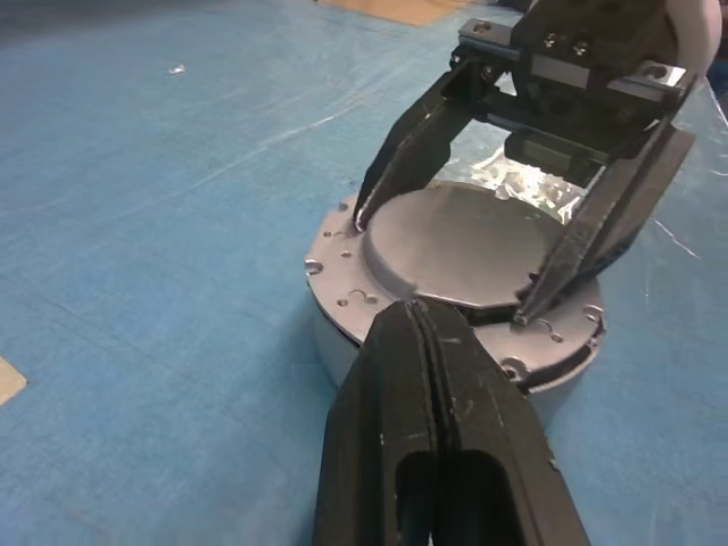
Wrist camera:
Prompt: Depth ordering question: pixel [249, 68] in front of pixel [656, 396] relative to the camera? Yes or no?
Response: no

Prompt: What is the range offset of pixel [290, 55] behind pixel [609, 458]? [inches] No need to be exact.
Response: 11 inches

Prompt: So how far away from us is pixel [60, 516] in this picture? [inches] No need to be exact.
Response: 4 inches

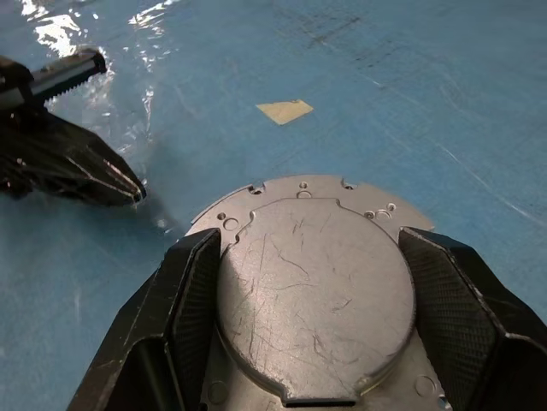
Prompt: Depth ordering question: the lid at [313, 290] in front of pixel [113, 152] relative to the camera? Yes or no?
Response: yes

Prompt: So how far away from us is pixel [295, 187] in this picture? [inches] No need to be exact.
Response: 5 inches

